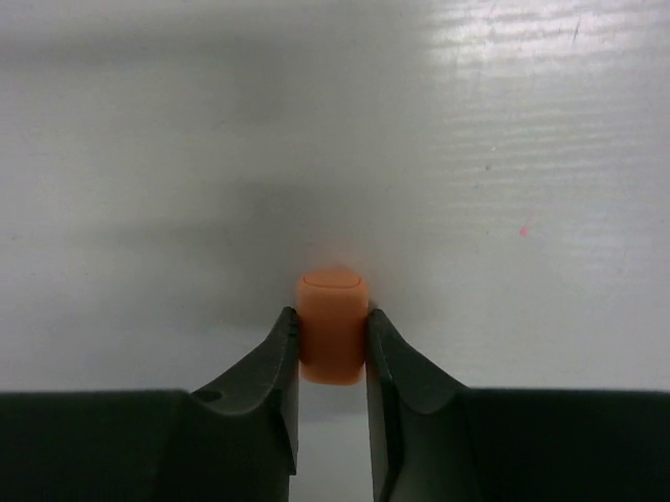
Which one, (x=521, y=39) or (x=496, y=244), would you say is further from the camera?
(x=496, y=244)

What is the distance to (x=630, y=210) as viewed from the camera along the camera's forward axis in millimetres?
125

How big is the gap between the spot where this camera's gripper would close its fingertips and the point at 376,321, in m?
0.03

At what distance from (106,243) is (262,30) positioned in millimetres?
90

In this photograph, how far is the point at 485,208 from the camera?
128mm

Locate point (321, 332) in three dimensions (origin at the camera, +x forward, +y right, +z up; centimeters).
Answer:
(13.3, -0.6, -2.5)

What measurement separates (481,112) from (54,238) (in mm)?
149

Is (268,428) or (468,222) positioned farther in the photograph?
(468,222)

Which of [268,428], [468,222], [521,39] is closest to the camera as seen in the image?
[268,428]

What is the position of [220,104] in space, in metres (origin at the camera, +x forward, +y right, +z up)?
(0.122, -0.036, 0.045)

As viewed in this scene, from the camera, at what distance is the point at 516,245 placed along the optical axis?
5.21 inches

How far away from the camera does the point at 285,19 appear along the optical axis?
0.11 meters

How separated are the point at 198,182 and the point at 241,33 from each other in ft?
0.15

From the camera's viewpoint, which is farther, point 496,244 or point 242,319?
point 242,319

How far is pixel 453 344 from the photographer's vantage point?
15.0 cm

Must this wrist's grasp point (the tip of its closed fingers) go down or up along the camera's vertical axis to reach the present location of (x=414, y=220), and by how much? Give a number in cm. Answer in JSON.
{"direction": "up", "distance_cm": 3.4}

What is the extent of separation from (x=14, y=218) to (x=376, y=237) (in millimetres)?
127

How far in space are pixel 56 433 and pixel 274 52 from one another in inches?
4.30

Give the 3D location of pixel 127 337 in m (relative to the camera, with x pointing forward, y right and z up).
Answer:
(0.161, -0.084, -0.033)

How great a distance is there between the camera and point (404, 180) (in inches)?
4.99

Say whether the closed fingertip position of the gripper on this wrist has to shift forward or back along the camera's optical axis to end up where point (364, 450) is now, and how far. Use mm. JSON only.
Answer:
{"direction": "forward", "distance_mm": 26}

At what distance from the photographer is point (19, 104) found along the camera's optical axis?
127 millimetres

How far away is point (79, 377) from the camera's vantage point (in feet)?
0.56

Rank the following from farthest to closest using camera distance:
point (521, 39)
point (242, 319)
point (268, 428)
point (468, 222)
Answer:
point (242, 319)
point (468, 222)
point (521, 39)
point (268, 428)

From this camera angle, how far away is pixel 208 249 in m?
0.14

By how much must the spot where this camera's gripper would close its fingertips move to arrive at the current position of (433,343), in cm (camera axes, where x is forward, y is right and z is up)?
(0.1, 3.6, -0.9)

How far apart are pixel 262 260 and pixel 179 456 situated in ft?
0.34
